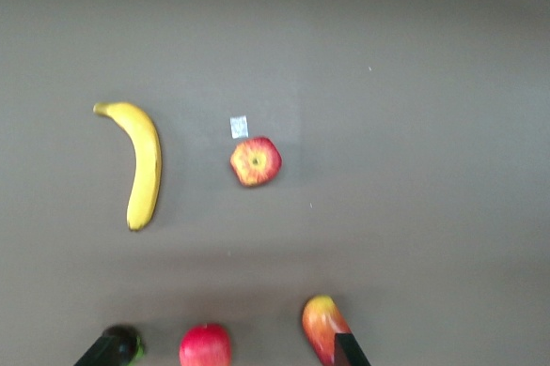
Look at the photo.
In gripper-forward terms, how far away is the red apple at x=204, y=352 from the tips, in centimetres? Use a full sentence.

Projected onto the approach axis, the distance from the fingertips to the red apple at x=204, y=352 comes to 32.5 cm.

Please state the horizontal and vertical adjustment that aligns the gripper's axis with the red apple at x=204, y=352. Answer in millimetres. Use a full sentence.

The alignment correction needed for the red apple at x=204, y=352 in the gripper frame is 56 mm left and 170 mm down.

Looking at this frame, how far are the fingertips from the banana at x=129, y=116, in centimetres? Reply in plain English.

Straight-line range from the fingertips to the banana at x=129, y=116: 42.6 cm.

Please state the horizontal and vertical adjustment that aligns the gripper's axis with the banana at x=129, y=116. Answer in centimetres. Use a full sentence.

To line the gripper up with the banana at x=129, y=116 in its own frame, it should move 16.3 cm left and 15.7 cm up.

